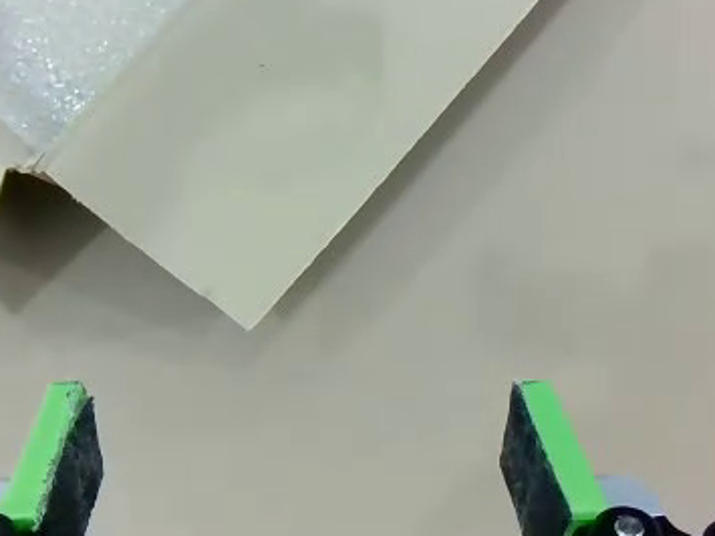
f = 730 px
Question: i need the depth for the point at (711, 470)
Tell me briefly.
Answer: Roughly 38.0 centimetres from the viewpoint.

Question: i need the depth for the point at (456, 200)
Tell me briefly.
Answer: Roughly 38.8 centimetres from the viewpoint.

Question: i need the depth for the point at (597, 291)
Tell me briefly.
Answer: Roughly 38.5 centimetres from the viewpoint.

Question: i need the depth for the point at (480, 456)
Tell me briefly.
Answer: Roughly 38.2 centimetres from the viewpoint.

